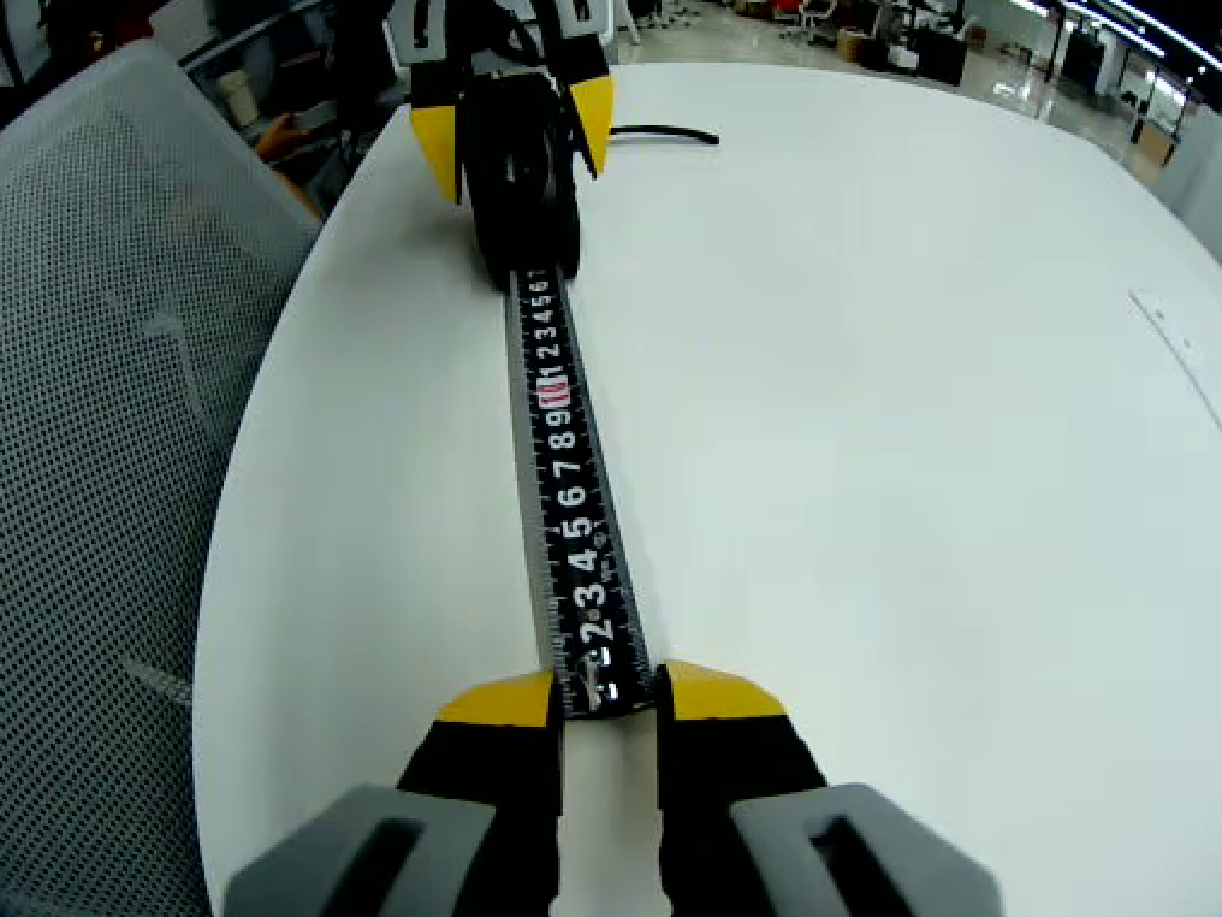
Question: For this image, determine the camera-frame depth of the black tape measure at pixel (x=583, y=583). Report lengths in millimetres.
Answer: The black tape measure at pixel (x=583, y=583) has a depth from the camera of 127 millimetres.

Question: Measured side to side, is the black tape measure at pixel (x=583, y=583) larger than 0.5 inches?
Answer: yes

